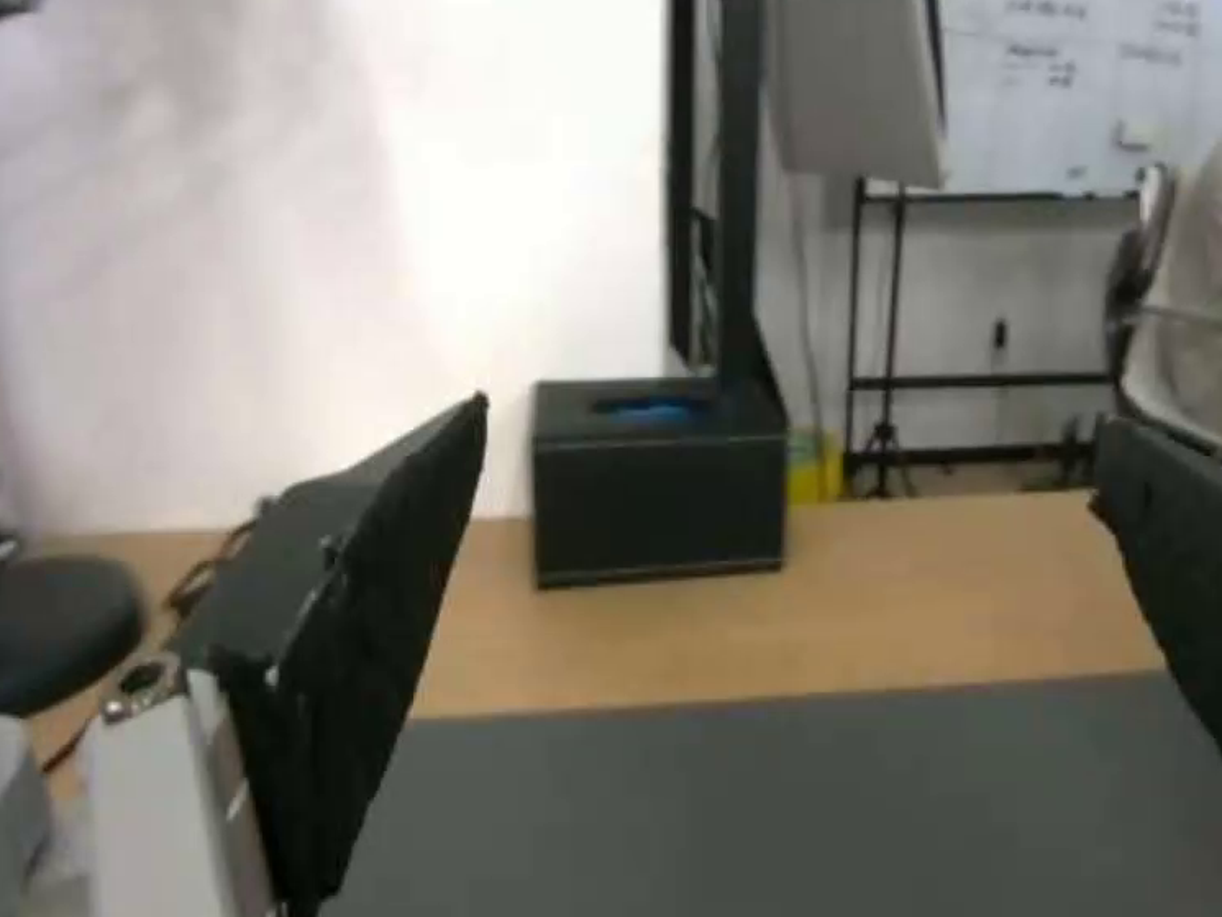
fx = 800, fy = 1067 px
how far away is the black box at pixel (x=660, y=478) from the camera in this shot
about 0.606 m

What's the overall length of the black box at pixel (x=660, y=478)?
about 0.192 m

